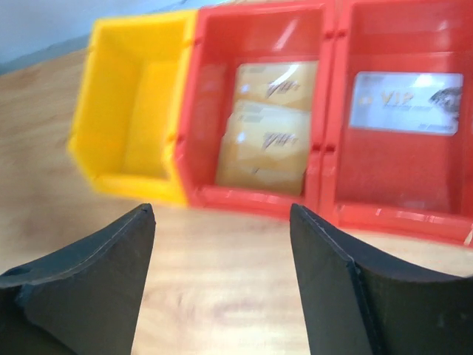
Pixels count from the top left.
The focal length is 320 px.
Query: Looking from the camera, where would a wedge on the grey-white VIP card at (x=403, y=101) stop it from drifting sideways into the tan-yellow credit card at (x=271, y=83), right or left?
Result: Left
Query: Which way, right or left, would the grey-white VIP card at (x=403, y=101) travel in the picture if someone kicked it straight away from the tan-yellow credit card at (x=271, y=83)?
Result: Right
